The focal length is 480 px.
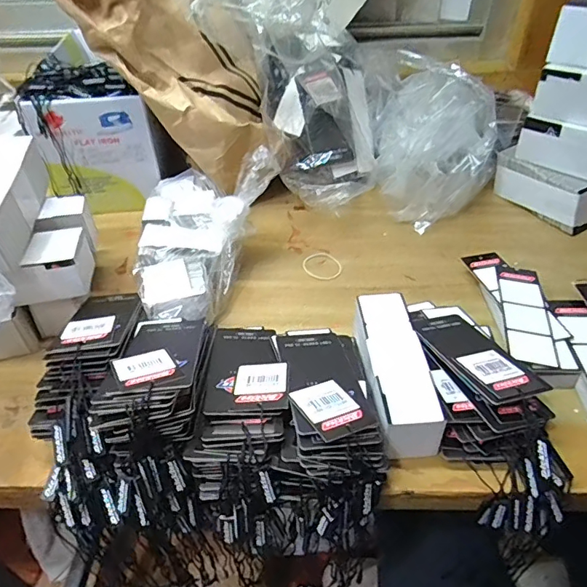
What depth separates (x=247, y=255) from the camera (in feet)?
1.645

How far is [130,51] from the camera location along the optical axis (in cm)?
44.8

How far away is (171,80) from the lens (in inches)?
19.26

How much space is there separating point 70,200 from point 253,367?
23.1 cm

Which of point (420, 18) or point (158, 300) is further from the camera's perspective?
point (420, 18)

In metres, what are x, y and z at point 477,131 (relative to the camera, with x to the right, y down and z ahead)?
(0.192, -0.170, 0.498)

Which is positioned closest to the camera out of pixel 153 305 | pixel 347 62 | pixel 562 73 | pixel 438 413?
pixel 438 413

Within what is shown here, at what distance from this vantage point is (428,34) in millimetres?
750

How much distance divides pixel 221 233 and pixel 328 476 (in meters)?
0.247

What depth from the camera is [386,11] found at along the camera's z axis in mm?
725

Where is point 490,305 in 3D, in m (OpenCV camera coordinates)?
(0.178, 0.011, 0.429)

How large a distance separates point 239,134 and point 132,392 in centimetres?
31.9

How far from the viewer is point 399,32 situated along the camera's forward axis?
752 mm

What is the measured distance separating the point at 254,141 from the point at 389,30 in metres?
0.392

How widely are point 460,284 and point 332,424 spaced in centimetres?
24.2

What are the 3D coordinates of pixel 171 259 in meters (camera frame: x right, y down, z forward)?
(-0.111, -0.031, 0.433)

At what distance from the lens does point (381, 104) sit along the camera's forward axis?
58.1 cm

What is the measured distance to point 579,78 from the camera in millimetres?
463

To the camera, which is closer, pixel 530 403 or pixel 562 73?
pixel 530 403

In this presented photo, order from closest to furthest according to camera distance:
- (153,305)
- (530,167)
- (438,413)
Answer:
(438,413) < (153,305) < (530,167)

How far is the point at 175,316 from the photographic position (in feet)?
1.292

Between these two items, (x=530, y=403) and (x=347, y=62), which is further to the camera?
(x=347, y=62)

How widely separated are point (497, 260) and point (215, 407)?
30.3cm
